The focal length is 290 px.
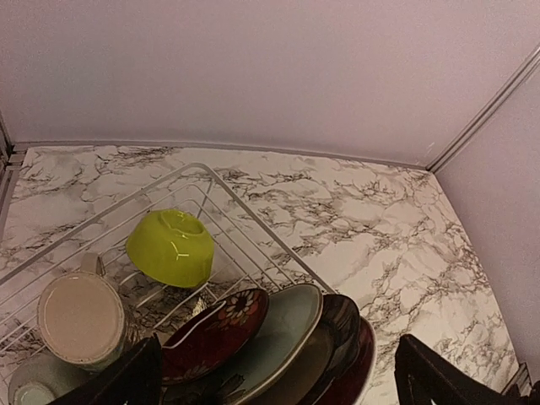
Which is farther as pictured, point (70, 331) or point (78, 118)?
point (78, 118)

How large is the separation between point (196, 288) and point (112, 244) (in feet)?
0.460

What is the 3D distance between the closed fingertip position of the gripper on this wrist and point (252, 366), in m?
0.122

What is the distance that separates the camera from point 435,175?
89.2cm

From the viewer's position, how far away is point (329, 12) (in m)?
0.381

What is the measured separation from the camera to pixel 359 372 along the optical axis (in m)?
0.173

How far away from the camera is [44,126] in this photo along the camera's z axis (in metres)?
0.391

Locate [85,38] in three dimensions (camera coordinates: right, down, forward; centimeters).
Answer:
(-28.2, -25.2, 30.6)

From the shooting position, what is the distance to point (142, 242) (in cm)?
28.6

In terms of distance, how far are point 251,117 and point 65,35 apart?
376 mm

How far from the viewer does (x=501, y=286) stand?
0.634m

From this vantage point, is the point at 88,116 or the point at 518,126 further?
the point at 518,126

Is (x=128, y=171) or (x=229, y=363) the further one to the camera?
(x=128, y=171)

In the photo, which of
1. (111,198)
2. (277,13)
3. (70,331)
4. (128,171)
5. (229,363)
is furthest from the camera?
(128,171)

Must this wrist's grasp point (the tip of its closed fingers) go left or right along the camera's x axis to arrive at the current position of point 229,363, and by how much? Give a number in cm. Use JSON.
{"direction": "left", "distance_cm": 4.0}

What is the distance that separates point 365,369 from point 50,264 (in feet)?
1.334

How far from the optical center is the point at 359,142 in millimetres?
693

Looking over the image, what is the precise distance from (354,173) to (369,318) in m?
0.356

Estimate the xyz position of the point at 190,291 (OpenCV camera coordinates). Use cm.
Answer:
(-12.0, 11.7, 37.7)

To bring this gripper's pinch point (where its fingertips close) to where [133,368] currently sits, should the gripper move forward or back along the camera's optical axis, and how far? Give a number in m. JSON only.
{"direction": "back", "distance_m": 0.021}

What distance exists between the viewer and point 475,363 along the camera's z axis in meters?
0.479

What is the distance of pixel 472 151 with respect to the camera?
75.6 centimetres

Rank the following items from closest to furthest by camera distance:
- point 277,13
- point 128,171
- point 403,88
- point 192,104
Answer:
1. point 277,13
2. point 128,171
3. point 192,104
4. point 403,88

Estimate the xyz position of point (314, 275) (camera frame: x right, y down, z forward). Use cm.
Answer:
(6.3, 10.9, 45.2)

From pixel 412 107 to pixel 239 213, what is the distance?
0.498 meters

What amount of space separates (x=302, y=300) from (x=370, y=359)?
85 mm

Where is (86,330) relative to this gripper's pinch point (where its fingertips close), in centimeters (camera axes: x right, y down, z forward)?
(-14.3, 3.8, 7.5)
